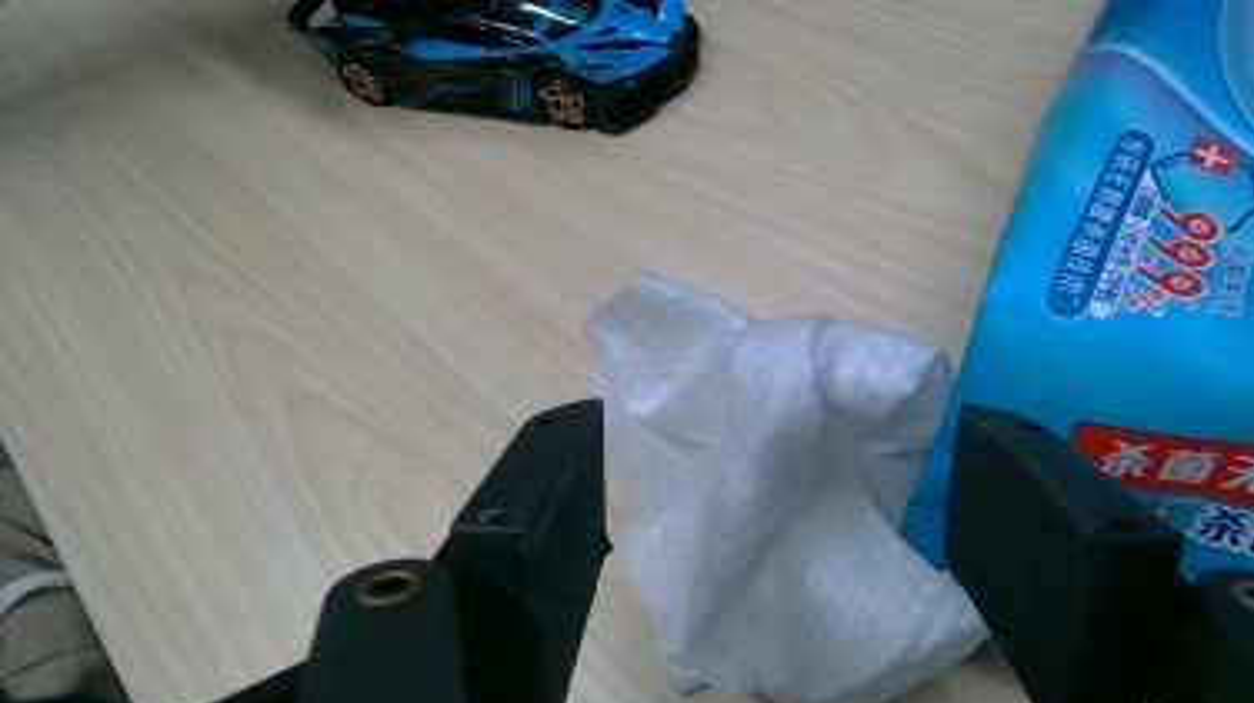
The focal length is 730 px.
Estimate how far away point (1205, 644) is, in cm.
6.0
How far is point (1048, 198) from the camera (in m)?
0.121
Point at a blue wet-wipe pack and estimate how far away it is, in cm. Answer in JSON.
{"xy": [1195, 324], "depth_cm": 10.1}
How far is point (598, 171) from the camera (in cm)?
23.8
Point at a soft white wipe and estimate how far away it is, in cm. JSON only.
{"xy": [772, 418], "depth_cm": 9.3}
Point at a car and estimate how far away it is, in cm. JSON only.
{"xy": [575, 64], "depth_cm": 23.7}
